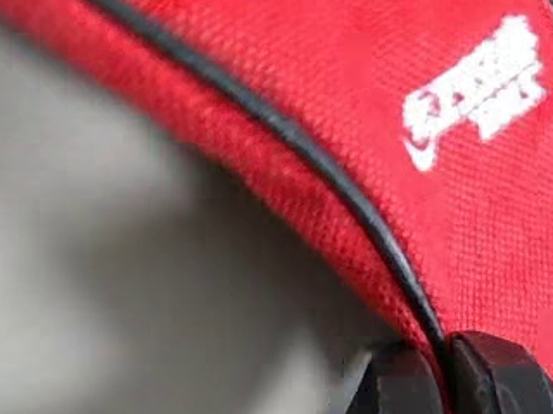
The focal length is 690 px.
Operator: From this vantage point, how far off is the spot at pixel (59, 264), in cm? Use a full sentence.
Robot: The spot at pixel (59, 264) is at a depth of 10.8 centimeters.
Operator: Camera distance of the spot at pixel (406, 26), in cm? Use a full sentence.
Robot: The spot at pixel (406, 26) appears at a camera distance of 12.2 centimeters.
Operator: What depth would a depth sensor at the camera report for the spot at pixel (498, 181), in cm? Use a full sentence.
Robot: From the viewpoint of this photo, the spot at pixel (498, 181) is 12.4 centimeters away.
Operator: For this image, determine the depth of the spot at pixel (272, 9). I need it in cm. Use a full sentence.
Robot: The camera sees the spot at pixel (272, 9) at a depth of 9.5 centimeters.
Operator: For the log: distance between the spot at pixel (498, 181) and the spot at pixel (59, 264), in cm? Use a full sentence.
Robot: Measured point to point, the spot at pixel (498, 181) and the spot at pixel (59, 264) are 7.7 centimeters apart.
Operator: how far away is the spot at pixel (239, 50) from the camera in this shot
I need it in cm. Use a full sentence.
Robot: The distance from the camera to the spot at pixel (239, 50) is 8.9 centimeters.
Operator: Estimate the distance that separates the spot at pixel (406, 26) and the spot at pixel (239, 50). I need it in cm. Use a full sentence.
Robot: From the spot at pixel (406, 26) to the spot at pixel (239, 50) it is 4.5 centimeters.
